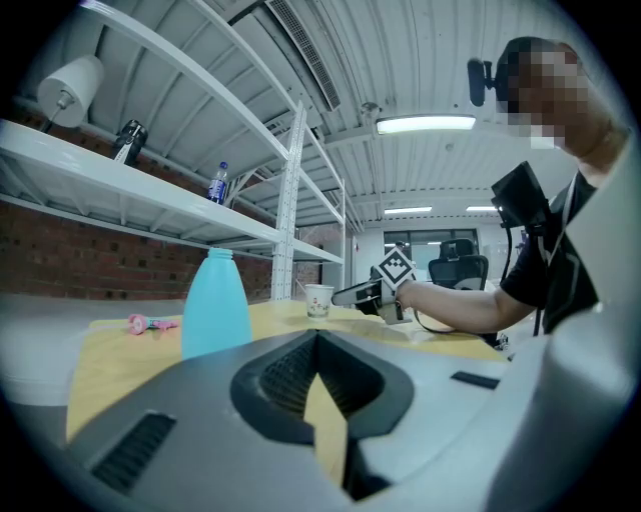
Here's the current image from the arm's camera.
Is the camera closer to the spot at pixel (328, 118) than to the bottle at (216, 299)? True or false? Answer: false
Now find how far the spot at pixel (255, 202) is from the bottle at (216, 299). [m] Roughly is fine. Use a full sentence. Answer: As the crow flies, the bottle at (216, 299) to the spot at pixel (255, 202) is 1.25 metres.
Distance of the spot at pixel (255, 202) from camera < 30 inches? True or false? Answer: false
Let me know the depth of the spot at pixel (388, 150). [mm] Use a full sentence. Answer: Relative to the camera, the spot at pixel (388, 150) sits at a depth of 2093 millimetres.
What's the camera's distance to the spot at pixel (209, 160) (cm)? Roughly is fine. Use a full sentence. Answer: The depth of the spot at pixel (209, 160) is 65 centimetres.
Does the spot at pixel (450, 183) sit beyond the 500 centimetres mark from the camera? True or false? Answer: false
